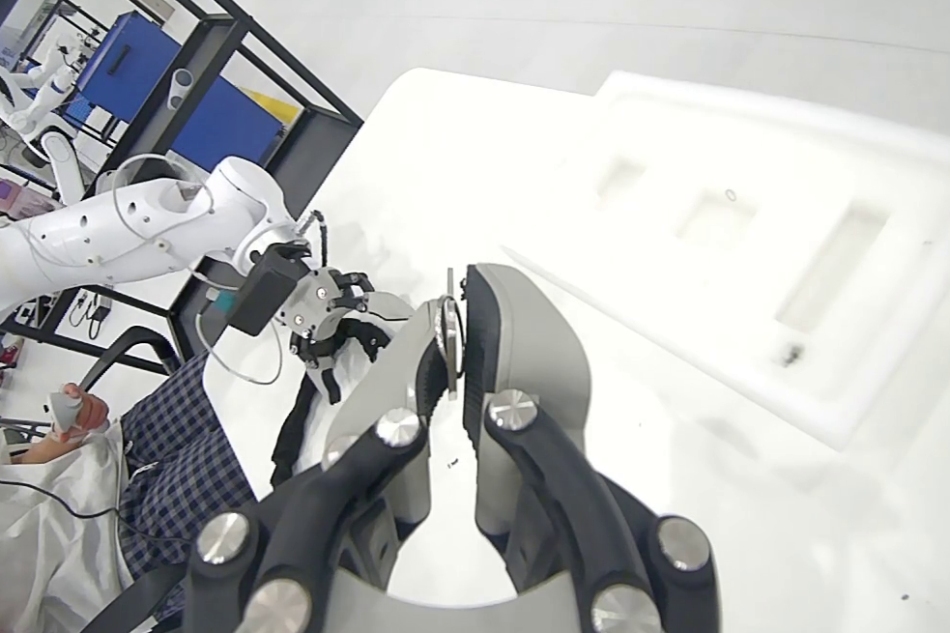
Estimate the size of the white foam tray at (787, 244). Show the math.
True size: about 30.3 cm
Opposite edges: (596, 110), (933, 308)
Apparent size = sqrt((933 - 596)^2 + (308 - 110)^2) = 391 px
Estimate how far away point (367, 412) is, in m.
0.093
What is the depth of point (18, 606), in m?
0.635
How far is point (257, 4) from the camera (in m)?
3.329
